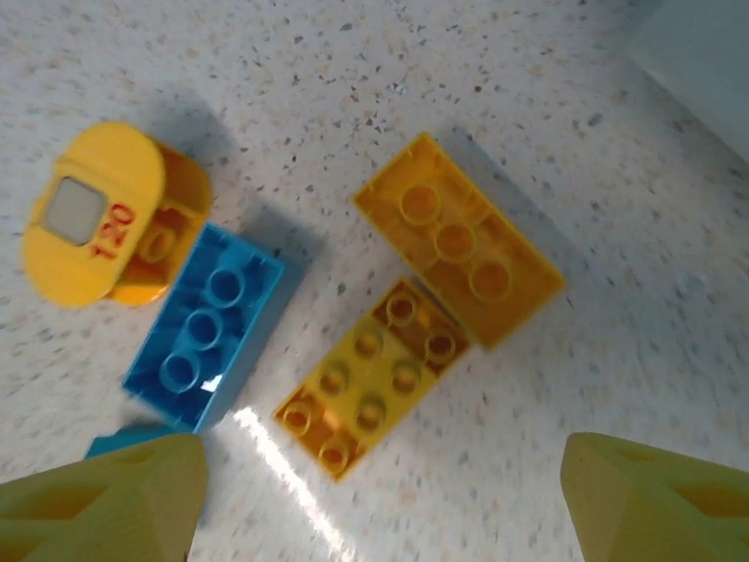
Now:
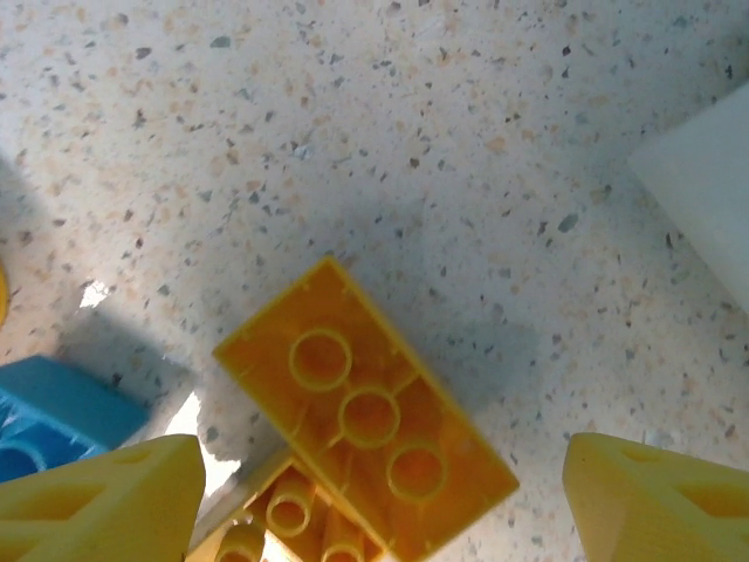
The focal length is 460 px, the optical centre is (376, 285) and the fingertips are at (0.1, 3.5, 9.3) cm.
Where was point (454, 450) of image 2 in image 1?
[518, 265]
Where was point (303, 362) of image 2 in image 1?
[408, 206]
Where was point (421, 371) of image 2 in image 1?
[490, 206]
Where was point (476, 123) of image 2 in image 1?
[520, 58]
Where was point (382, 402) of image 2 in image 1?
[464, 232]
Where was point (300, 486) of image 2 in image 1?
[408, 294]
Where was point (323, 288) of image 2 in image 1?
[421, 154]
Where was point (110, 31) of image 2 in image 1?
[279, 29]
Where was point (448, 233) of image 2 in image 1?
[505, 134]
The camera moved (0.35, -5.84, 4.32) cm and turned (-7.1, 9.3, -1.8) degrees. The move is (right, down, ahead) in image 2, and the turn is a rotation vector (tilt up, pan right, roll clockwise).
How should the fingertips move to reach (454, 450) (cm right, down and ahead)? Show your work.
Same point in image 1: (518, 265)
Lens distortion: small
Corrected for the turn = (518, 265) rotated by (7.1, -9.3, 1.8) degrees = (442, 212)
Disparity in y = 212 - 450 = -238 px
Pixels from centre = 212 - 285 = -73 px
Depth = (focal length * move down - pixels from centre * move ahead) / disparity = (460 * (-5.84) - (-73) * 4.32) / (-238) = (-2686.4 - (-315.36)) / (-238) = -2371.04 / (-238) = 10.0 cm
Right of the camera = (x - centre x) * depth / focal length = (454 - 376) * 10.0 / 460 = 1.7 cm
Down from the camera = (y - centre y) * depth / focal length = (450 - 285) * 10.0 / 460 = 3.6 cm
Offset = (right, down, depth) - fingertips = (1.7, 3.6, 10.0) - (0.1, 3.5, 9.3) = (1.6, 0.1, 0.7) cm
Between the fingers? maybe
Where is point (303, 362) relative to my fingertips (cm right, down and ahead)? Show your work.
Same point in image 1: (408, 206)
Lens distortion: small
Corrected for the turn = (408, 206) rotated by (7.1, -9.3, 1.8) degrees = (336, 145)
Disparity in y = 145 - 362 = -217 px
Pixels from centre = 145 - 285 = -140 px
Depth = (focal length * move down - pixels from centre * move ahead) / disparity = (460 * (-5.84) - (-140) * 4.32) / (-217) = (-2686.4 - (-604.8)) / (-217) = -2081.6 / (-217) = 9.6 cm
Right of the camera = (x - centre x) * depth / focal length = (303 - 376) * 9.6 / 460 = -1.5 cm
Down from the camera = (y - centre y) * depth / focal length = (362 - 285) * 9.6 / 460 = 1.6 cm
Offset = (right, down, depth) - fingertips = (-1.5, 1.6, 9.6) - (0.1, 3.5, 9.3) = (-1.6, -1.9, 0.3) cm
Between the fingers? maybe
